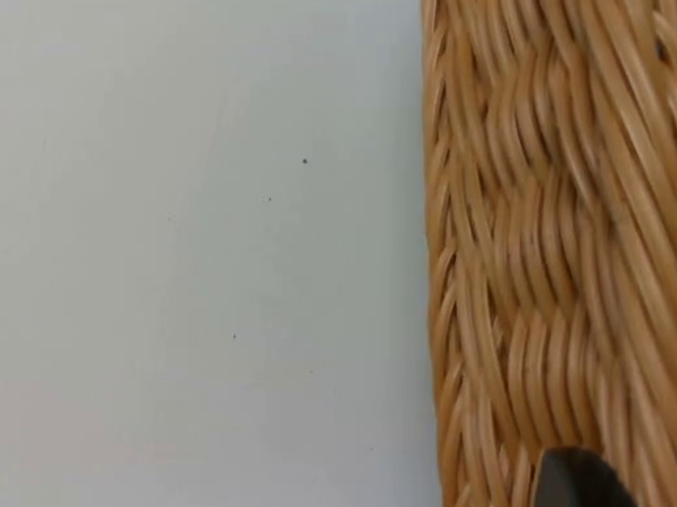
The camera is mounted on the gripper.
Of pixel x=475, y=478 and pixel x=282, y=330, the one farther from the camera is pixel x=282, y=330.
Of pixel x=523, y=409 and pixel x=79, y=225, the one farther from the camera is pixel x=79, y=225.
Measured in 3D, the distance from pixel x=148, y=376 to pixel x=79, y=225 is 5 cm.
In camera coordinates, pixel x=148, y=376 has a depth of 26 cm.
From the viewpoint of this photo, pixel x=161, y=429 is 26 cm away.
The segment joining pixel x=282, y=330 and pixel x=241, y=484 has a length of 5 cm.
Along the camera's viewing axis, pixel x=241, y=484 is 27 cm out.
